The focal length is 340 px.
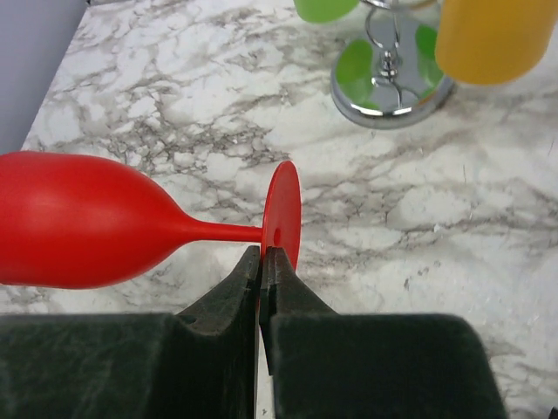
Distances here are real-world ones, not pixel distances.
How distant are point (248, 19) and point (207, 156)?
0.244 m

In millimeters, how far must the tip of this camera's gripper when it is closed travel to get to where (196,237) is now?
46

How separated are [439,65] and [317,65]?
21.2 centimetres

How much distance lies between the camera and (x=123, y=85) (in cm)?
59.8

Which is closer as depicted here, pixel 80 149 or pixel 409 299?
pixel 409 299

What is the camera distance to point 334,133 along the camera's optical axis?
426 mm

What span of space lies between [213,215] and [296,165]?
125 mm

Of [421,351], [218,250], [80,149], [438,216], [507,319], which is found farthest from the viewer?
[80,149]

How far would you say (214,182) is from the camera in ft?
1.518

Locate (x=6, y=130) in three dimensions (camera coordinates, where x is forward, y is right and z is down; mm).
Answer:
(644, -521, -153)

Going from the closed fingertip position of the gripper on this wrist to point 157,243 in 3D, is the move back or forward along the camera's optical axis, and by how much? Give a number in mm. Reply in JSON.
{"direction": "forward", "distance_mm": 27}

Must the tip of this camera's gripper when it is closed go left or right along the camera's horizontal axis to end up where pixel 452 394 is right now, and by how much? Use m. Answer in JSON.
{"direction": "right", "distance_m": 0.022}

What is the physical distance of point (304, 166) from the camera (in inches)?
16.73

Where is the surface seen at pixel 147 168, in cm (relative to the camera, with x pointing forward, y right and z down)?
(51.2, -19.9, -6.3)

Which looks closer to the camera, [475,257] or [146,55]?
[475,257]

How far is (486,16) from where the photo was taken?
0.231 metres

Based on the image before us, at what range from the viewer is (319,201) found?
40.3 cm

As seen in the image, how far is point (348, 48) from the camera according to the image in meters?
0.437

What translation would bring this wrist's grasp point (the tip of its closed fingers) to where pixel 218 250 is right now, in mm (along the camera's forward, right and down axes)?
(278, -71, 31)

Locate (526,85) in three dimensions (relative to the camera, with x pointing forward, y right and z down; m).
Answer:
(0.366, 0.265, -0.136)

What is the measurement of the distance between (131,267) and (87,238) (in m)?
0.026

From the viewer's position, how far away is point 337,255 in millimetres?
376

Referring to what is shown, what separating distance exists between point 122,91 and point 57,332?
65.3cm

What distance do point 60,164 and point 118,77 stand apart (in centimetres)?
51.6

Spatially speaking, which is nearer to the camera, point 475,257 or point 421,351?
point 421,351

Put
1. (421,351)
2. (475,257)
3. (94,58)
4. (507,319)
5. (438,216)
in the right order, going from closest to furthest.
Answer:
(421,351) → (507,319) → (475,257) → (438,216) → (94,58)

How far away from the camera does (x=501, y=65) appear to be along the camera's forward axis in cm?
25.9
